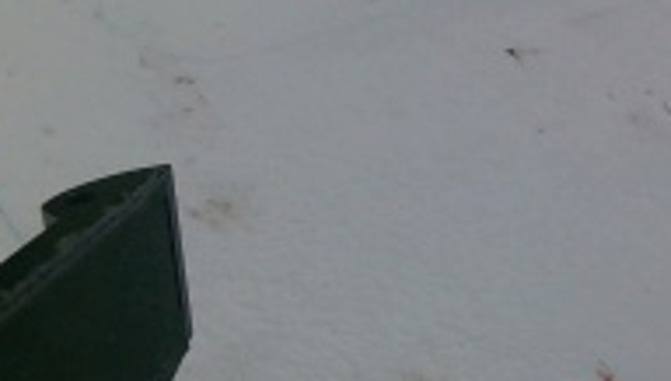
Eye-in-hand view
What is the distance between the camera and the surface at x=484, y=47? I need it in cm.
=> 27.3 cm.
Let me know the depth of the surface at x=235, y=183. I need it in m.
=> 0.213 m.
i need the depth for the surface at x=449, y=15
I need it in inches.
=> 11.3 in.
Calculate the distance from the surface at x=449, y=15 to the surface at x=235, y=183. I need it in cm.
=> 12.0 cm.
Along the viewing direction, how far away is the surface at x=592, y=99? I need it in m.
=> 0.256 m.
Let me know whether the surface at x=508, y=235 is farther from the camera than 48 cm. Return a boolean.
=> False
